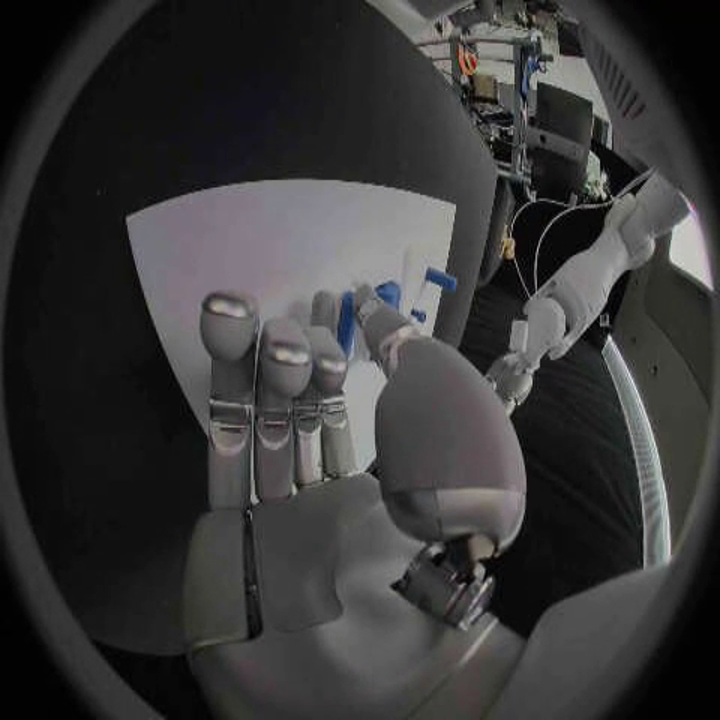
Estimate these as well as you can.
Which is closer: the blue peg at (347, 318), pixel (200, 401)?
pixel (200, 401)
